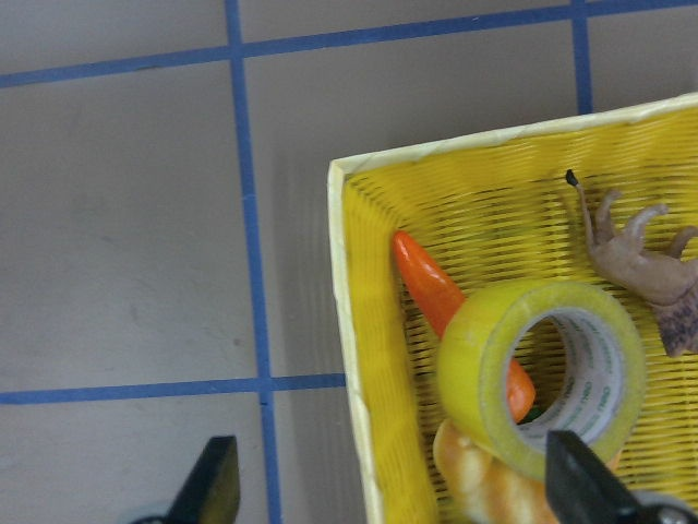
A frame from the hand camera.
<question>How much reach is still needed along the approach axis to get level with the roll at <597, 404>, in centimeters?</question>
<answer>14.1</answer>
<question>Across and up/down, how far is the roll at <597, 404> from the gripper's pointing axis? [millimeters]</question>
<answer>136 to the right / 44 down</answer>
